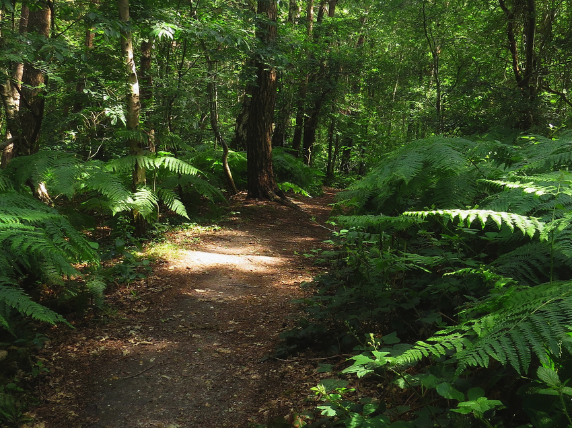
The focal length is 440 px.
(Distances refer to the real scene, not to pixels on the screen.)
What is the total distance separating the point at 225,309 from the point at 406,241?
2.02 m

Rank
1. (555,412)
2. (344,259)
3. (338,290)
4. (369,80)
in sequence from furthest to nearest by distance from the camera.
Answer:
1. (369,80)
2. (344,259)
3. (338,290)
4. (555,412)

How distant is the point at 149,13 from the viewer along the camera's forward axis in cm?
634

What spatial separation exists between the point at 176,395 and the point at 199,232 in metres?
3.94

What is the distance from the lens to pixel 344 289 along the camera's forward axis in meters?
4.02

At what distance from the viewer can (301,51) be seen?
39.5ft

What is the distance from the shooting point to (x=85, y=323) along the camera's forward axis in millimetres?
4250

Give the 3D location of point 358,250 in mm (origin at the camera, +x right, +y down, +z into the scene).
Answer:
(655, 331, 3957)

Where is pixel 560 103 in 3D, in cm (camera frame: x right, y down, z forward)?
(515, -208, 802)

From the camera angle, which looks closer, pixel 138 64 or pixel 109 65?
pixel 109 65

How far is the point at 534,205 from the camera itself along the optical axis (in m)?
2.41

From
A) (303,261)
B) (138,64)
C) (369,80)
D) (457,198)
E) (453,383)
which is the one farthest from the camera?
(369,80)

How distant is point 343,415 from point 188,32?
18.4 feet

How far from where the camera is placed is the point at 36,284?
4290mm

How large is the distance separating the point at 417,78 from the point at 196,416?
521 inches

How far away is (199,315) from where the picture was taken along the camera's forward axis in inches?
178

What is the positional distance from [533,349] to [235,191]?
344 inches

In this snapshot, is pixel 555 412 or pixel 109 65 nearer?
pixel 555 412

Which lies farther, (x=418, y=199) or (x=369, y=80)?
(x=369, y=80)

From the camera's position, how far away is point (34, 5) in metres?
5.96

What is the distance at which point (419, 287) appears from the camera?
3.27m

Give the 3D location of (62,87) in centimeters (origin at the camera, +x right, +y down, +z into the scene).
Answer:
(-341, -194, 697)

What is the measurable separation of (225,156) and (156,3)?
10.8 ft
